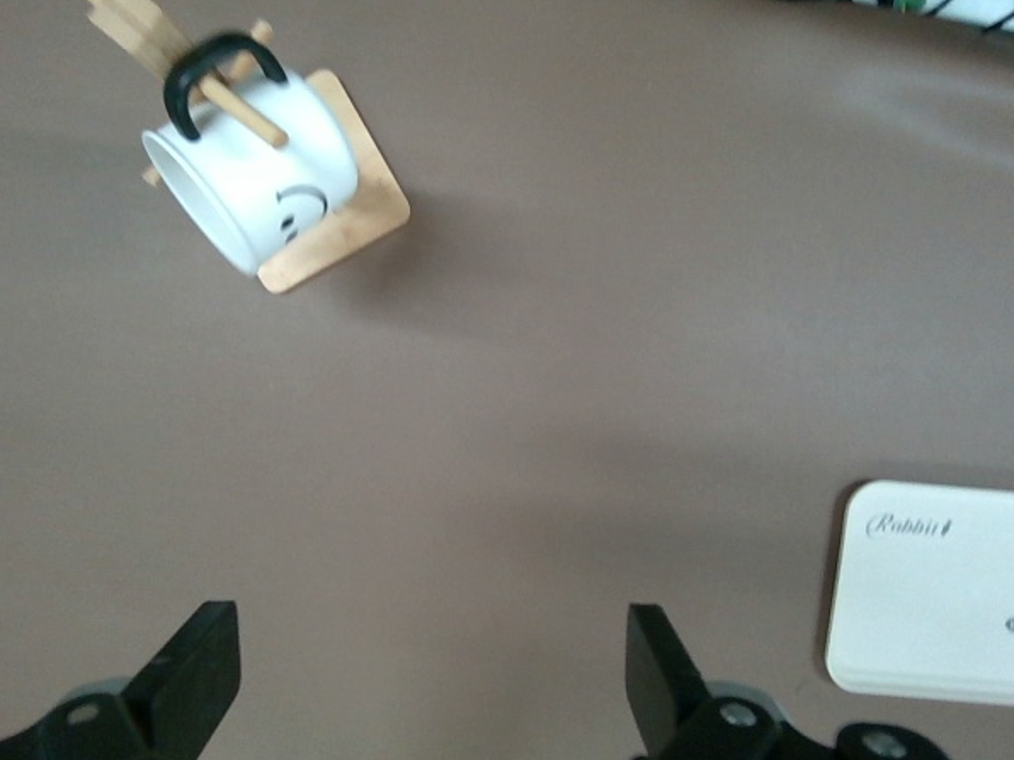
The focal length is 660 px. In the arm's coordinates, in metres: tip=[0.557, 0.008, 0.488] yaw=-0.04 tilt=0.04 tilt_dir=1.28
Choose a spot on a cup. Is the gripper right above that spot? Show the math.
Cup: at (250, 172)
Going straight down, the gripper lands at: (460, 429)
Offset right in the image ≈ -0.105 m
Offset up in the image ≈ 0.171 m
Image right, in the arm's axes = (cos(yaw), sin(yaw)) = (cos(-0.04), sin(-0.04)) = (0.999, -0.040)
Image up, in the arm's axes = (-sin(yaw), cos(yaw)) = (0.040, 0.999)
Move = offset right × image right + offset up × image up = -0.105 × (0.999, -0.040) + 0.171 × (0.040, 0.999) = (-0.098, 0.175) m
Goal = tip + move = (0.557, 0.008) + (-0.098, 0.175) = (0.459, 0.183) m
Length of the move = √((-0.098)² + 0.175²) = 0.201 m
Lined up (within 0.02 m)? 0.201 ≥ 0.02, so no
